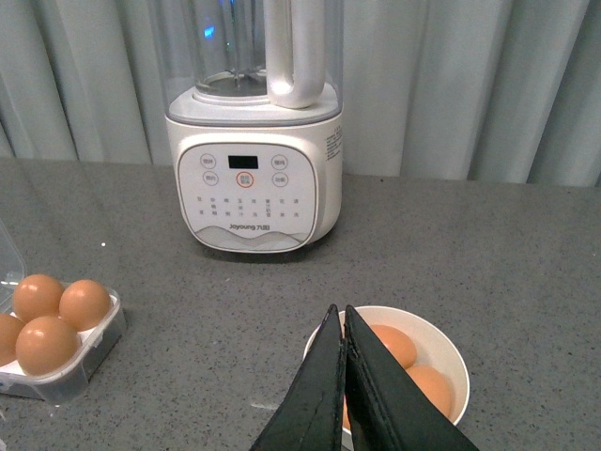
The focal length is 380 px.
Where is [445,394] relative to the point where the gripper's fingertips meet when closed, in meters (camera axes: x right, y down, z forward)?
(0.093, 0.092, 0.159)

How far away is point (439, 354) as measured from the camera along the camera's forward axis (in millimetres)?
289

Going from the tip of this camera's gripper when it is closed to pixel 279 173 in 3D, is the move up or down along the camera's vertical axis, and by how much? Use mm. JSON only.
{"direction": "up", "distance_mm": 80}

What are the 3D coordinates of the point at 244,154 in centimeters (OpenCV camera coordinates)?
(-5.6, -7.5, 36.8)

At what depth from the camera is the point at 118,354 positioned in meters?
0.339

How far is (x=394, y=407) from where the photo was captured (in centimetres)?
6.6

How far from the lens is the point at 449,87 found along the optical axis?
1.930ft

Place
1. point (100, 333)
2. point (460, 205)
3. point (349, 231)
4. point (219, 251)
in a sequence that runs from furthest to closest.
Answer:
point (460, 205) > point (349, 231) > point (219, 251) > point (100, 333)

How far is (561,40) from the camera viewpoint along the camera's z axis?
53.2cm

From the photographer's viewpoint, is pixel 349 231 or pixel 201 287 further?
pixel 349 231

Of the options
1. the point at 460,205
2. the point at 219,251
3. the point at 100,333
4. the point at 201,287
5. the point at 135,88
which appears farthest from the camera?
the point at 135,88

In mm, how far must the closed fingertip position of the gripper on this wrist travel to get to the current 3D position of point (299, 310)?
291

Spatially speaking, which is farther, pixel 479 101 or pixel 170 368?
pixel 479 101

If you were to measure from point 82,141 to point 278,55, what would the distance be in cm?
52.3

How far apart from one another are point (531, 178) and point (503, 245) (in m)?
0.283

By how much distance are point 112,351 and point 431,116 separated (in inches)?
22.25

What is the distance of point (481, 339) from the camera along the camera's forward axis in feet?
1.147

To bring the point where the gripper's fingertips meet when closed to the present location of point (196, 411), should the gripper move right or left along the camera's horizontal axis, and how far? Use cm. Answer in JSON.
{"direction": "left", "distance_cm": 9.0}

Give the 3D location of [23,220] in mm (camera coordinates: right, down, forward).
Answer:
(-413, -15, 550)

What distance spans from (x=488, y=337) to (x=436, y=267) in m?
0.110

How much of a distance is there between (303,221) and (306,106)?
0.119 meters

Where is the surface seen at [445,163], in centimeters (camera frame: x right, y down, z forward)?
(25.3, -11.7, 65.3)

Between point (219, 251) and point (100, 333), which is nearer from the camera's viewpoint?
point (100, 333)

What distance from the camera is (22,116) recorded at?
2.169 feet

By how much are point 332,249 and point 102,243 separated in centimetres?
30.4

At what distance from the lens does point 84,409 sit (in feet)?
0.966

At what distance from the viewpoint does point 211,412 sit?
11.43 inches
